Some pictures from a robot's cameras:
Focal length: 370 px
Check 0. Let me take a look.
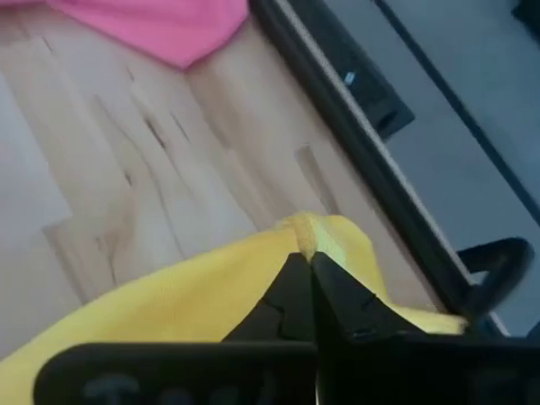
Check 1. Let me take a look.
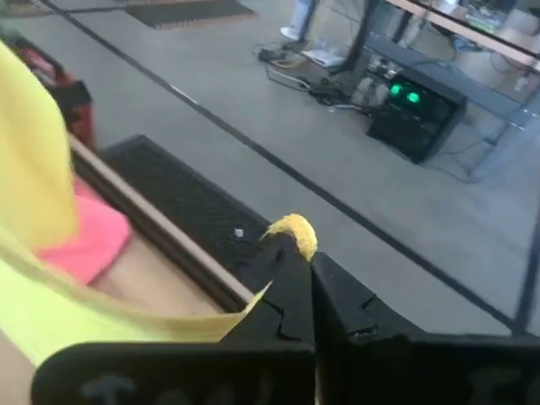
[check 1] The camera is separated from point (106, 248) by 45.3 centimeters.
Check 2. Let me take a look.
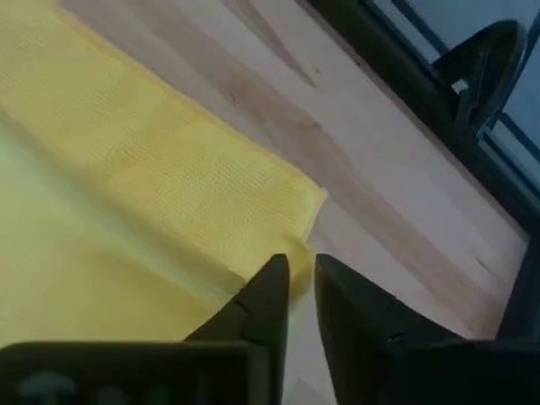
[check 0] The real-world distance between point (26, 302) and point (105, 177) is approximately 9.6 centimeters.
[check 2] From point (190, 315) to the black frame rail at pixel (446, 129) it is 20.0 centimeters.
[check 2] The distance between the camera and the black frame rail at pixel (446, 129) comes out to 24.3 centimeters.
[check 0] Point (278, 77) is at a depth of 34.7 centimeters.
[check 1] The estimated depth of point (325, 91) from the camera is 291.7 centimeters.
